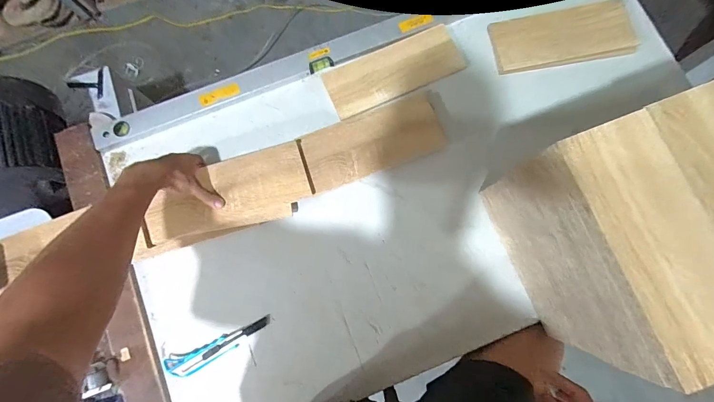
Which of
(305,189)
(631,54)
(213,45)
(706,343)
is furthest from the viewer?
(213,45)

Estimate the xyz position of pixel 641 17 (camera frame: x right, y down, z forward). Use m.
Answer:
(0.591, -0.381, 0.706)

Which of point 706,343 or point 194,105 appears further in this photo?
point 194,105

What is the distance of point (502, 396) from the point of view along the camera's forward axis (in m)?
0.586

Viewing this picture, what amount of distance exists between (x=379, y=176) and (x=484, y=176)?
0.217m

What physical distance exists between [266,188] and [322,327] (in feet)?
0.950

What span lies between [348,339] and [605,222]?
46.8cm

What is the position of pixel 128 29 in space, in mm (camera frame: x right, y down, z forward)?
(-1209, -906, 1800)

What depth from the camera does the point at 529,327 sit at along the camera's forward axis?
0.655 metres

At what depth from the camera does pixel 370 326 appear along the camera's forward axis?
2.133 ft

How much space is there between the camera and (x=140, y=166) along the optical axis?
51.3cm

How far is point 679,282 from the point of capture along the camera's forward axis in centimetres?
37.5

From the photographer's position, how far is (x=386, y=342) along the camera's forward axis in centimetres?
64.4

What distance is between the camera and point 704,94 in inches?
15.61

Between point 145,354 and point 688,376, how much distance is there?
0.798 meters

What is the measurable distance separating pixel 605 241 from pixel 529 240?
17.3cm

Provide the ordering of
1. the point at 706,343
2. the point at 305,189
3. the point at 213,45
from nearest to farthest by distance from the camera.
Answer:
1. the point at 706,343
2. the point at 305,189
3. the point at 213,45

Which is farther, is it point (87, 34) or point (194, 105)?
point (87, 34)

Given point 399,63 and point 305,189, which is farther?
point 399,63

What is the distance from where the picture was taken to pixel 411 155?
681 millimetres

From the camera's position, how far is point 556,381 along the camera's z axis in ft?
1.592

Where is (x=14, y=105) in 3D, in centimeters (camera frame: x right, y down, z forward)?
(-78.2, -21.7, 77.6)

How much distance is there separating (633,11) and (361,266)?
2.506 feet
